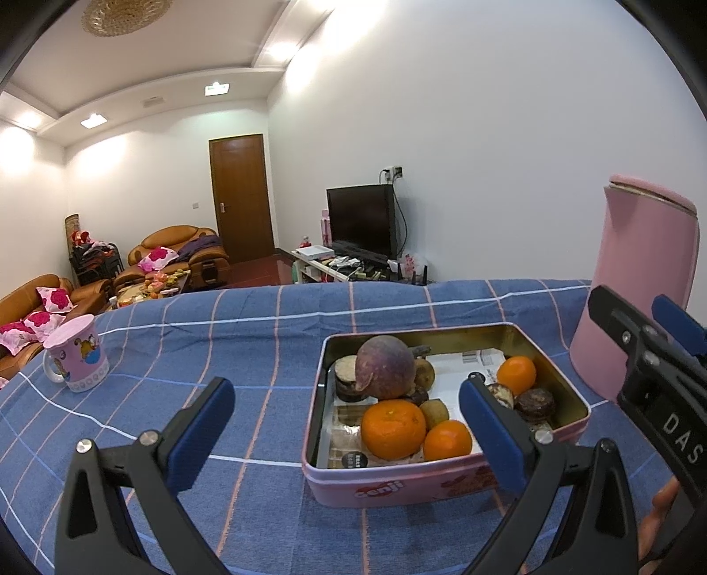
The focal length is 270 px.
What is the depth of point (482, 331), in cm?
25.4
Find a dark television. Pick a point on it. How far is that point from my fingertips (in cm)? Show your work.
Where the fingertips would meet: pixel (345, 373), depth ≈ 13.1 cm
Dark television: pixel (362, 212), depth ≈ 169.1 cm
Ahead = object depth - fingertip depth = 169.1 - 13.1 = 156.0 cm
Right of the fingertips ≈ 10.7 cm
Down from the fingertips ≈ -62.0 cm
Distance = √(ahead² + right² + down²) = √(156.0² + 10.7² + (-62.0)²) = 168.2 cm
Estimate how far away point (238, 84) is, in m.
2.697
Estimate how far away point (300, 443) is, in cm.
19.4
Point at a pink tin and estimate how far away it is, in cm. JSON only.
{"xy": [423, 482], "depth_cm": 12.4}
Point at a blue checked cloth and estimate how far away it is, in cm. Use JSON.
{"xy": [251, 504], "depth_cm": 13.9}
